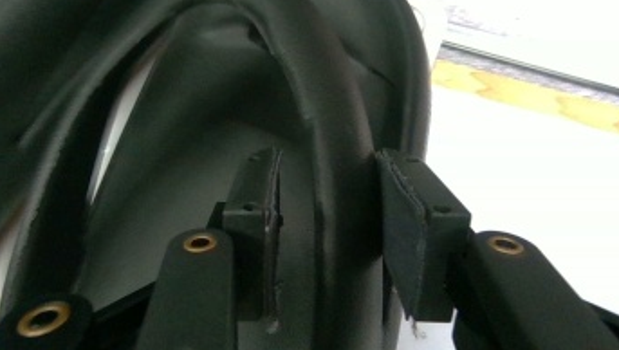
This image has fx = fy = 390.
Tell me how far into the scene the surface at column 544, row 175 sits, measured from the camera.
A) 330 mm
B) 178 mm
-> A
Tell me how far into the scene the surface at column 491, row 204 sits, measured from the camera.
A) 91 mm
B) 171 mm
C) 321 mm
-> C
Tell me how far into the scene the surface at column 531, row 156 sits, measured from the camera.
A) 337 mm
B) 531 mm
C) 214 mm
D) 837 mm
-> A
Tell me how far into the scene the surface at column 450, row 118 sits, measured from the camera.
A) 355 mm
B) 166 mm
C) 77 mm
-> A
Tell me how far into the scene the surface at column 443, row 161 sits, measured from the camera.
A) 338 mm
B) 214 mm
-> A
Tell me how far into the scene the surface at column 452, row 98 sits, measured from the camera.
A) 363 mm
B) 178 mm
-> A
